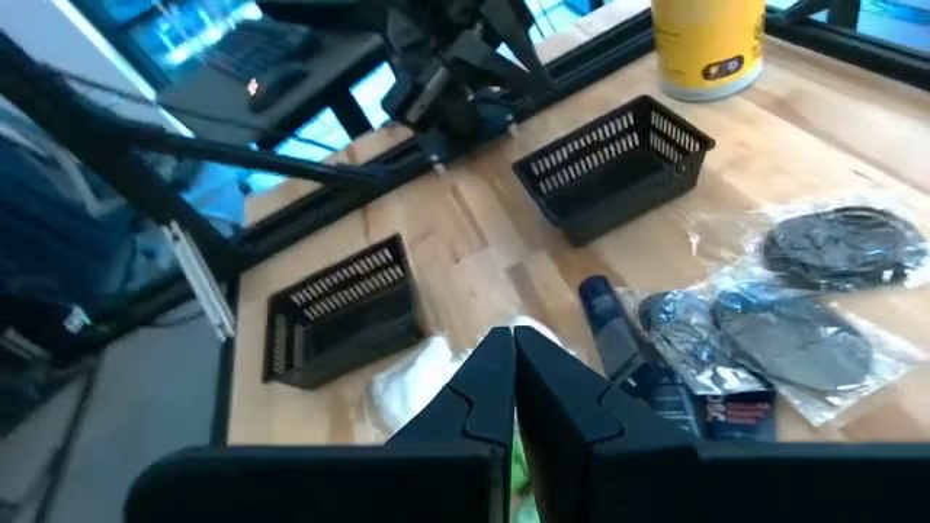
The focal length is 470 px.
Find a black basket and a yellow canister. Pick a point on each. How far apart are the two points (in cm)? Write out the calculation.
Black basket: pixel (621, 166), depth ≈ 49.5 cm
Yellow canister: pixel (708, 29), depth ≈ 46.1 cm
Difference in the image plane ≈ 15.0 cm
Depth difference = 49.5 - 46.1 = 3.4 cm
Total distance = √(difference in the image plane² + depth difference²) = √(15.0² + 3.4²) = 15.4 cm
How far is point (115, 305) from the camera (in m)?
0.68
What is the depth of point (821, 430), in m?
0.29
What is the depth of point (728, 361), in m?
0.30
